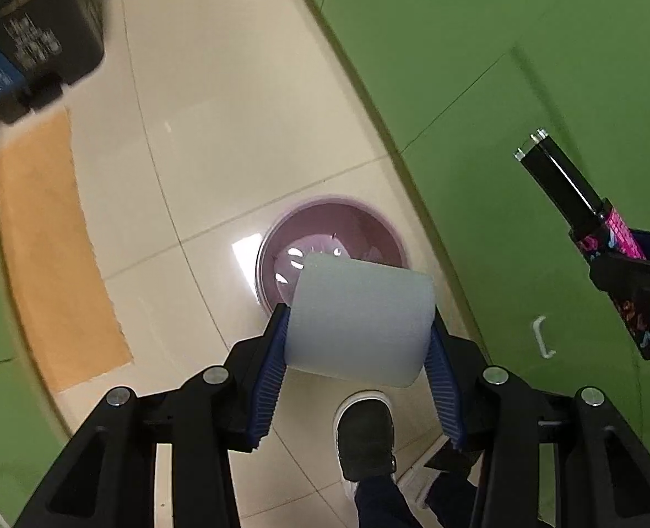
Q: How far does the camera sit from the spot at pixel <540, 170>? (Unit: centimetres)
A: 11 centimetres
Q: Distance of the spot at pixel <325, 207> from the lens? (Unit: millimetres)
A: 478 millimetres
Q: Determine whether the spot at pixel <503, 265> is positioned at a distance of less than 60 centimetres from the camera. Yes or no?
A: yes
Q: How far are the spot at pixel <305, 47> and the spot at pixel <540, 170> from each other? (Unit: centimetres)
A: 73 centimetres
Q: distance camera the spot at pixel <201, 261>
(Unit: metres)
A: 0.62 metres
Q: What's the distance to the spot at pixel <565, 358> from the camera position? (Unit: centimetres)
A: 41 centimetres
